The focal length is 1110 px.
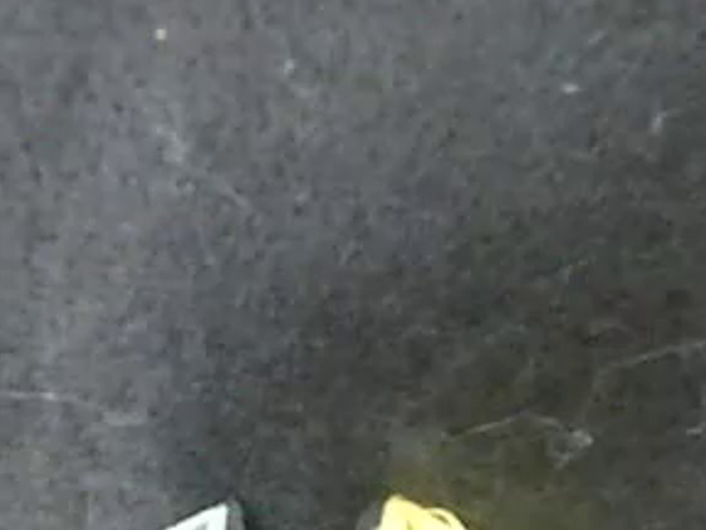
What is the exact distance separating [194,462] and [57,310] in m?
0.03

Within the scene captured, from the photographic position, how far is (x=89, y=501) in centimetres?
13.7

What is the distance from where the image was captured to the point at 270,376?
0.423 feet

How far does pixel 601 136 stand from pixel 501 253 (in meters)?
0.02

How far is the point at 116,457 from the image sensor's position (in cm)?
13.4

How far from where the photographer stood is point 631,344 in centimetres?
12.7

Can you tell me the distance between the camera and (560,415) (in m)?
0.13

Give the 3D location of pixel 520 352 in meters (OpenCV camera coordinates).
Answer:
(0.019, 0.010, 0.127)

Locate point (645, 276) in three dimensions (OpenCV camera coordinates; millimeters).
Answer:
(32, 1, 123)

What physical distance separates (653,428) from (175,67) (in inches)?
2.69

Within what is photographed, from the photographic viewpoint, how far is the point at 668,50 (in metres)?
0.11

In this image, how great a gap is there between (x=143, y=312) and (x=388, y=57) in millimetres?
40

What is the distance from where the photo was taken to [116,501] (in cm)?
13.6

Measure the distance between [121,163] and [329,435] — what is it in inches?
1.60

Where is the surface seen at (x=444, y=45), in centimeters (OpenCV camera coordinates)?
(0.9, -2.2, 11.3)

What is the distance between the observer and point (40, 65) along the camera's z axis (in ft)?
0.38

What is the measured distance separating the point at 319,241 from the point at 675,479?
0.05 meters

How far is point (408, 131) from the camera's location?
11.7 cm
